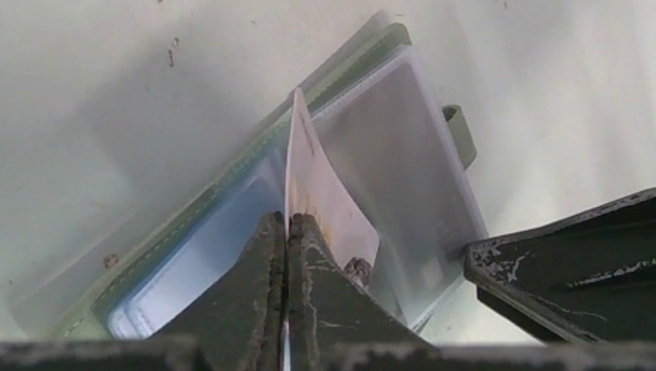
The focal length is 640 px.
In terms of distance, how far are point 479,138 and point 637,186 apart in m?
0.178

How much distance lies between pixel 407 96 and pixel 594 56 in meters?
0.189

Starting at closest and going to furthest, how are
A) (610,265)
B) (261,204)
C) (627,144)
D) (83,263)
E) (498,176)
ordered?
1. (83,263)
2. (261,204)
3. (610,265)
4. (498,176)
5. (627,144)

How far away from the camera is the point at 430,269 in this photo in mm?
234

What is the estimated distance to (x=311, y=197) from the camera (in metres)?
0.159

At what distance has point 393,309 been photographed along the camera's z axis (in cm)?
22.4

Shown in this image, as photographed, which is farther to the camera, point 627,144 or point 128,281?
point 627,144

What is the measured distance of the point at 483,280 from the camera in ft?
0.768

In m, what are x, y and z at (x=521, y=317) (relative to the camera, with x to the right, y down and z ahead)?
(0.072, 0.049, 0.245)

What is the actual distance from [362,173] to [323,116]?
2.5cm

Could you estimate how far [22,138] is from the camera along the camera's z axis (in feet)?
0.472

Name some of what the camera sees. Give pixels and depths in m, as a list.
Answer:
- open holder (412, 127): 0.221 m
- card (320, 182): 0.172 m

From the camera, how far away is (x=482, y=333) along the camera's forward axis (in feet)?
0.921

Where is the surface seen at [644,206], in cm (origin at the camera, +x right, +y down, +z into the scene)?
(10.2, 0.6, 21.2)

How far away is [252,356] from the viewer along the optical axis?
71mm

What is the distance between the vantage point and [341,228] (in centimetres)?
19.0

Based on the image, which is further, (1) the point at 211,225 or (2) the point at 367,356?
(1) the point at 211,225

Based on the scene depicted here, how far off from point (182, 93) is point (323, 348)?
0.377ft
